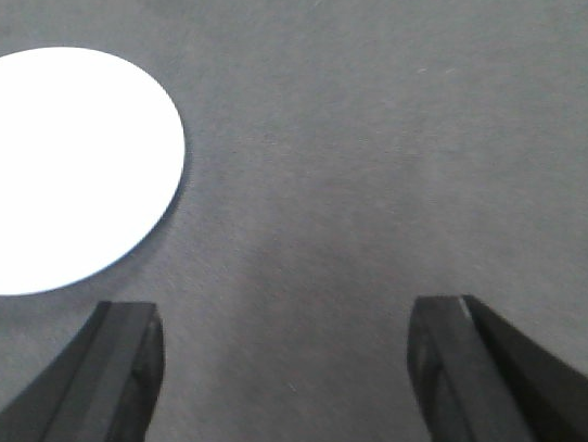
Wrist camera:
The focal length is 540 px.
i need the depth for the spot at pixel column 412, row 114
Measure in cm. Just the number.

40.4

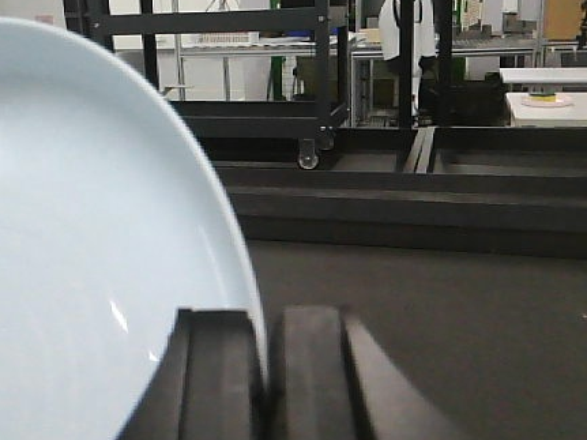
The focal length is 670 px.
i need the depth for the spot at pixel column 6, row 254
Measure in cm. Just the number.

17.9

